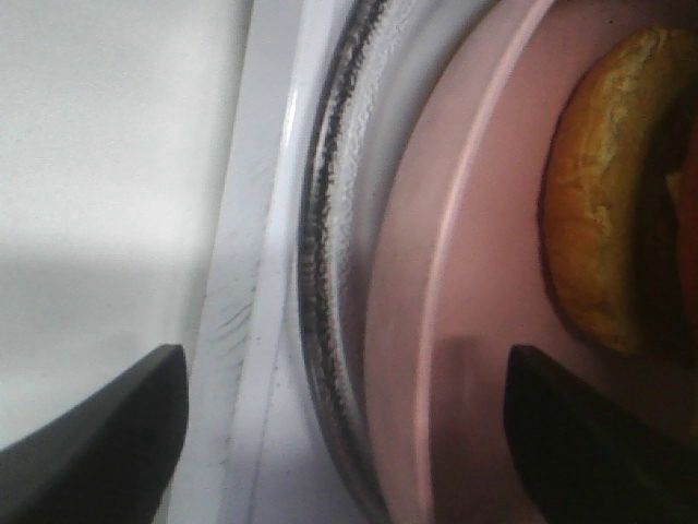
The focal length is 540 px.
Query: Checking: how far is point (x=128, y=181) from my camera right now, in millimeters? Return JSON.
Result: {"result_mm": 143}
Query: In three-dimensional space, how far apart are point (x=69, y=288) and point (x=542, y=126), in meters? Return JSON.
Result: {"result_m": 0.14}
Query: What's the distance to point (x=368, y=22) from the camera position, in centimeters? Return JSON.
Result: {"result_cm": 12}
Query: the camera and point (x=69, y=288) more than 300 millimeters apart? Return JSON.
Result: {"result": false}
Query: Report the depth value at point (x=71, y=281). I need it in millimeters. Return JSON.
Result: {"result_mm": 138}
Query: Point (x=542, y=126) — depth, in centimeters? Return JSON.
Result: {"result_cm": 16}
